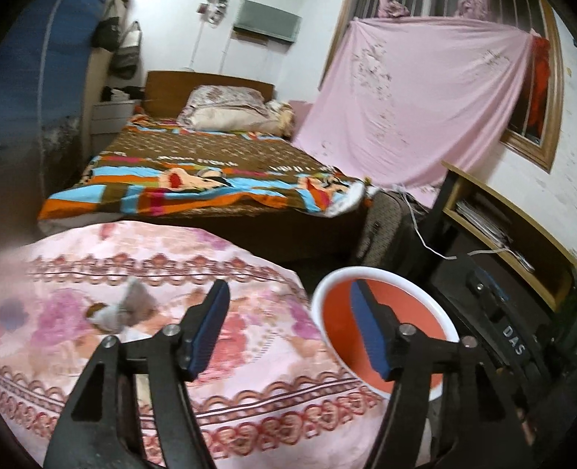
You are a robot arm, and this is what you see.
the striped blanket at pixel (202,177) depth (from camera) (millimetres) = 810
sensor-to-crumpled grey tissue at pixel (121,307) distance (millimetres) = 160
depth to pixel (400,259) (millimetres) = 770
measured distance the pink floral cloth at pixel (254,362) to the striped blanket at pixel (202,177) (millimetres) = 778
